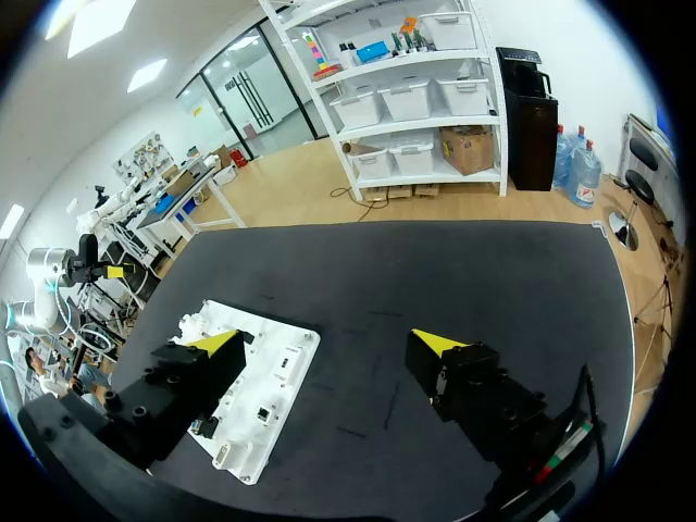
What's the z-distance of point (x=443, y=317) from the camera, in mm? Roughly 252mm.
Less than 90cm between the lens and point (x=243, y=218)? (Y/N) N.
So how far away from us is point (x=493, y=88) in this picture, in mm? Roughly 781mm.
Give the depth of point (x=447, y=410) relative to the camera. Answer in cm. Roughly 6.2cm.
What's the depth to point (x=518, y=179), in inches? Roughly 43.4in.
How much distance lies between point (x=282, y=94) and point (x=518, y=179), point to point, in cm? Roughly 303.1cm.
